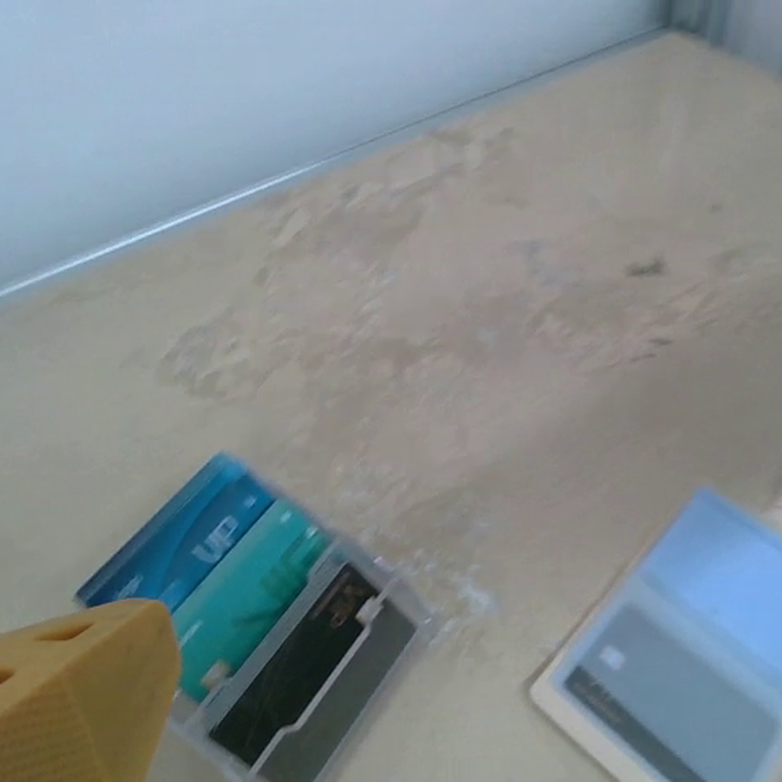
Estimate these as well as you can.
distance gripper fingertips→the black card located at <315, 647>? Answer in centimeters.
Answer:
21.6 cm
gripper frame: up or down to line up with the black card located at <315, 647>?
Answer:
down
